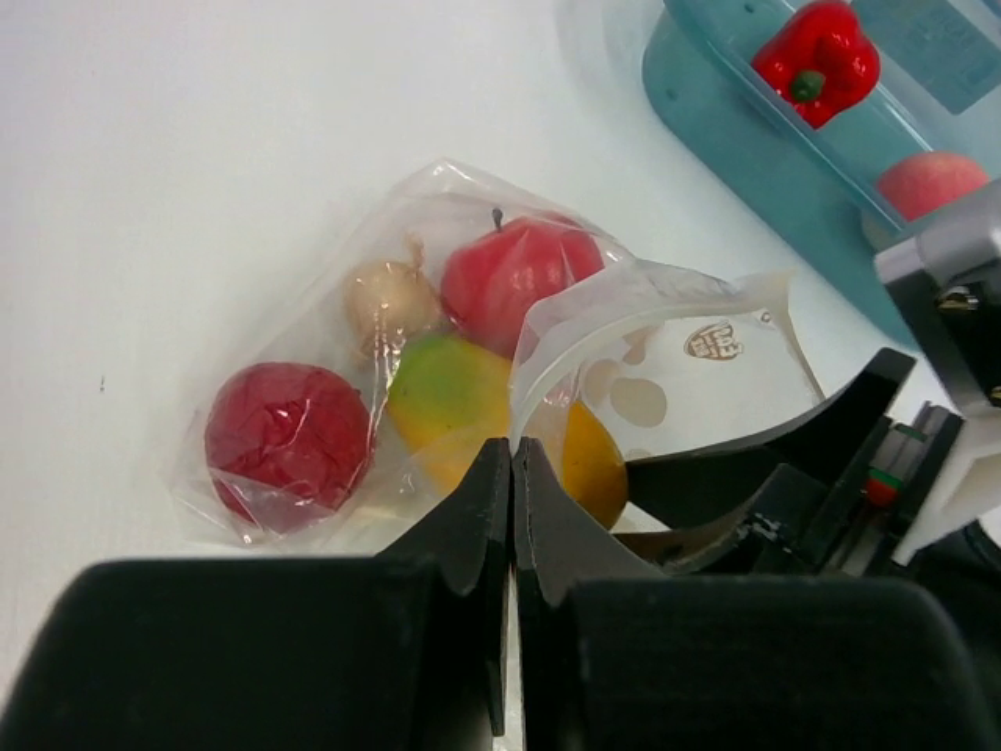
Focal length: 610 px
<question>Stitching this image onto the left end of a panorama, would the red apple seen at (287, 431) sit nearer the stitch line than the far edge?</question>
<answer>no</answer>
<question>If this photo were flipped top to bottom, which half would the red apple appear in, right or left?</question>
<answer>left</answer>
